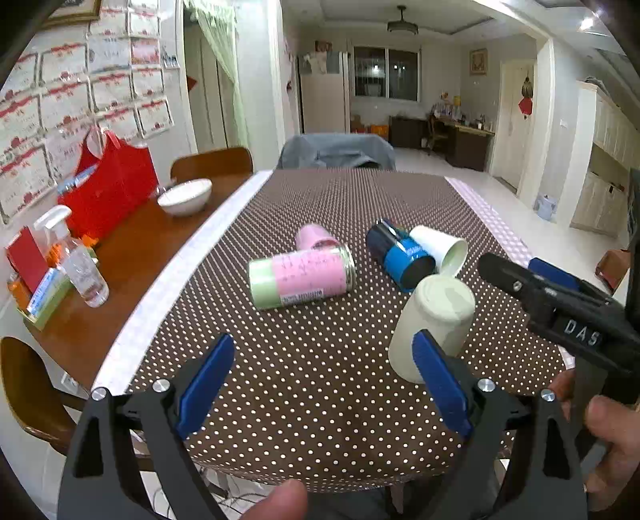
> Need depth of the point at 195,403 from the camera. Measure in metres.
0.068 metres from the camera.
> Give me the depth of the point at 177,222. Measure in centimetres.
About 57.2 centimetres from the camera.
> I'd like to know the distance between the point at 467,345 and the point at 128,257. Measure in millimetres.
Approximately 695 millimetres.
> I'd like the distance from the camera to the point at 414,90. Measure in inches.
Estimated at 149.6 inches.
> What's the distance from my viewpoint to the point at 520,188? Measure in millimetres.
The depth is 2434 millimetres.
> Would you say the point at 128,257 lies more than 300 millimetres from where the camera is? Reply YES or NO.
YES
